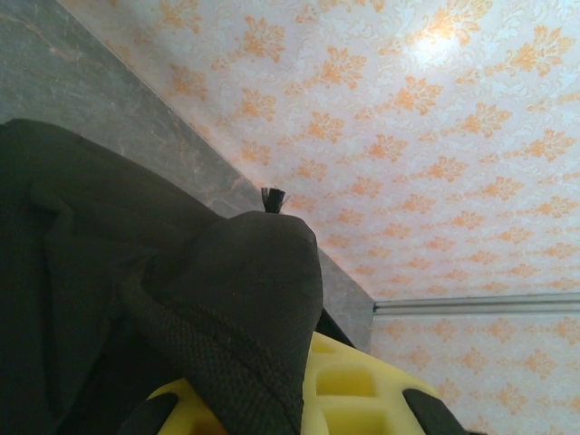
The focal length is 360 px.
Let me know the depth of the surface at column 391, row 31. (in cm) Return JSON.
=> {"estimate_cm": 36.1}
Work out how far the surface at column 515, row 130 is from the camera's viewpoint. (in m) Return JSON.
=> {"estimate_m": 0.433}
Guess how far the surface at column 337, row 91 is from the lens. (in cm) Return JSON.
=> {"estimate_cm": 43.5}
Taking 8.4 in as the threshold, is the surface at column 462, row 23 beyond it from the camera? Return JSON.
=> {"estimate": true}
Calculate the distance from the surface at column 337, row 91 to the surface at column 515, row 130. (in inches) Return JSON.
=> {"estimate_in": 8.8}
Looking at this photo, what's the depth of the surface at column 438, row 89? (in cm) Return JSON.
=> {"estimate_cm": 40.7}
